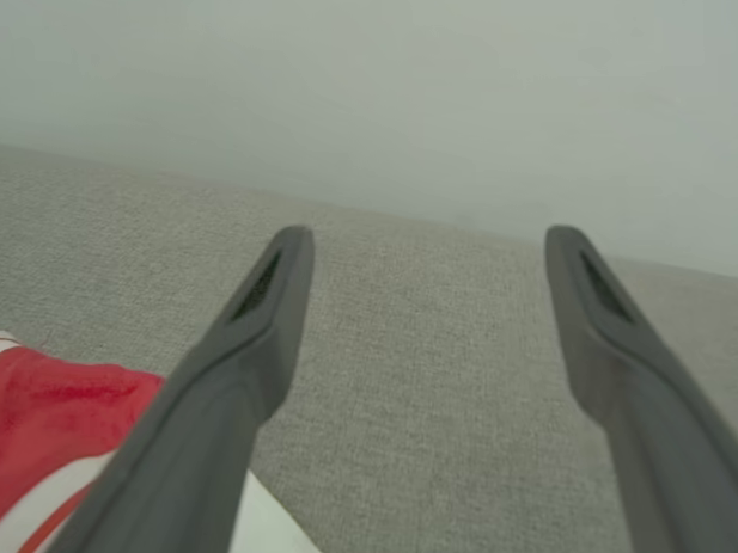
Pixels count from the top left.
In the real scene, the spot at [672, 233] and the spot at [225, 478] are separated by 57.4 cm, point to point.
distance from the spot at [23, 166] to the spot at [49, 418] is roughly 26.4 cm
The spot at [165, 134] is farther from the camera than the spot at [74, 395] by 38.9 cm.
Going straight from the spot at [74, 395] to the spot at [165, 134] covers 44.7 cm.
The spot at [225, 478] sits 7.7 cm from the camera.
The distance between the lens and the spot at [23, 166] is 41.7 cm.
